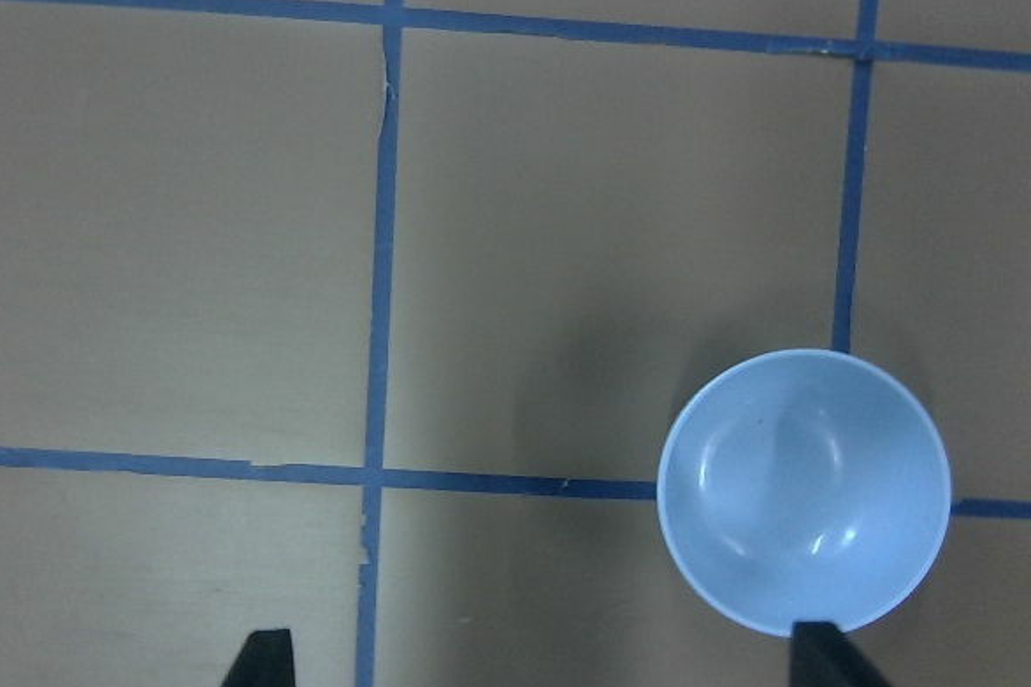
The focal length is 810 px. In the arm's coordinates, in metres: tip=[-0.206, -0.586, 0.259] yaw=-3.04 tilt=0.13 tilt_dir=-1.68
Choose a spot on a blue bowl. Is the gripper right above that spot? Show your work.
Blue bowl: pixel (807, 484)
Spot straight below the gripper: (488, 467)
Offset right in the picture ≈ 0.167 m
Offset up in the picture ≈ -0.011 m
Picture right, in the arm's axes = (cos(yaw), sin(yaw)) = (cos(-3.04), sin(-3.04)) = (-0.995, -0.101)
Picture up, in the arm's axes = (-sin(yaw), cos(yaw)) = (0.101, -0.995)
Move = offset right × picture right + offset up × picture up = 0.167 × (-0.995, -0.101) + (-0.011) × (0.101, -0.995) = (-0.167, -0.006) m
Goal = tip + move = (-0.206, -0.586) + (-0.167, -0.006) = (-0.373, -0.592) m
Length of the move = √((-0.167)² + (-0.006)²) = 0.167 m
Lined up (within 0.02 m)? 0.167 ≥ 0.02, so no
